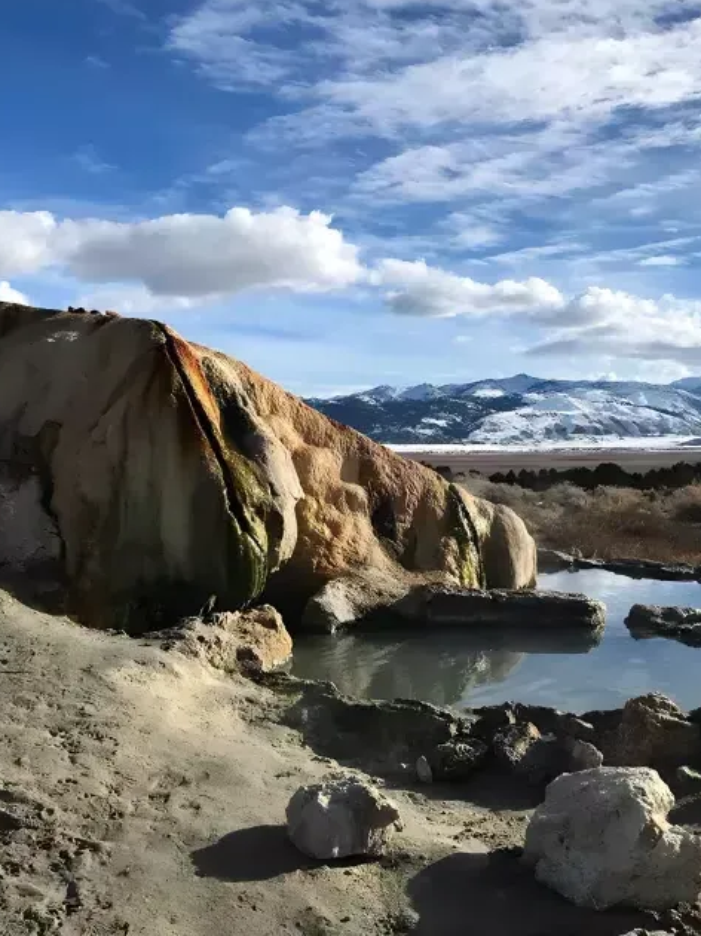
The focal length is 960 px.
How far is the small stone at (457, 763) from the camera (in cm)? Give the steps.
Edge pixels: (429, 766), (488, 748)
Actual span ≈ 37.6 cm
Apparent span = √((488 - 429)² + (766 - 748)²) = 62 px
Depth = focal length · actual span / apparent span = 960 · 37.6 / 62 = 582.2 cm
